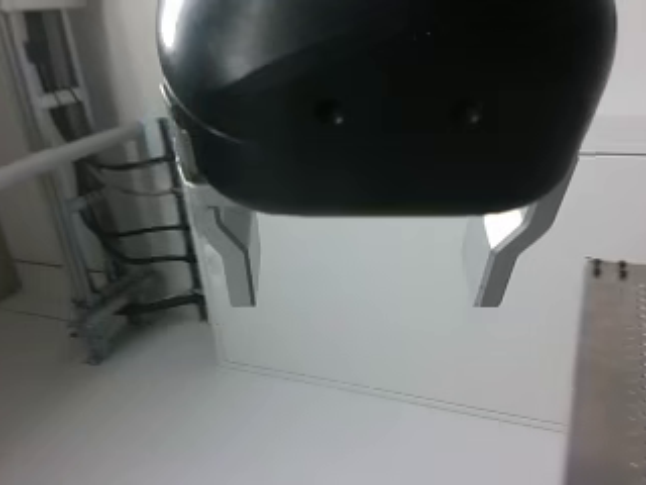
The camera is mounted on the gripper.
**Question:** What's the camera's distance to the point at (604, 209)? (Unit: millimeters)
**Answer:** Approx. 1242 millimeters.

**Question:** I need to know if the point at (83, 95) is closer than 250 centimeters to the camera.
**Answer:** Yep.

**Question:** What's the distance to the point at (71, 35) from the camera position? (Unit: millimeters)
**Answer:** Approx. 1784 millimeters.

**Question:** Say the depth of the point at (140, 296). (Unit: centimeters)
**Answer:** Approx. 212.0 centimeters.

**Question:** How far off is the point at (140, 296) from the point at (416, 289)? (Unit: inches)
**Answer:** Approx. 42.3 inches.

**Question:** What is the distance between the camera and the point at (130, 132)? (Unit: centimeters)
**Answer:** Approx. 188.7 centimeters.

